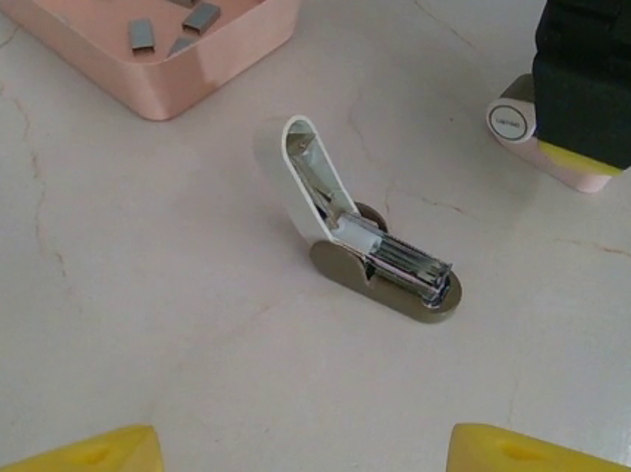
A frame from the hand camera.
How far is the spot at (499,422) from where the picture was taken?
=> 22.7 centimetres
How far off is the spot at (530,241) from whoever took this picture?
=> 27.7 centimetres
Tell me the distance from the viewpoint to the spot at (489,384).
=> 23.5 centimetres
For the spot at (311,461) and the spot at (520,28), which is farther from the camera?
=> the spot at (520,28)
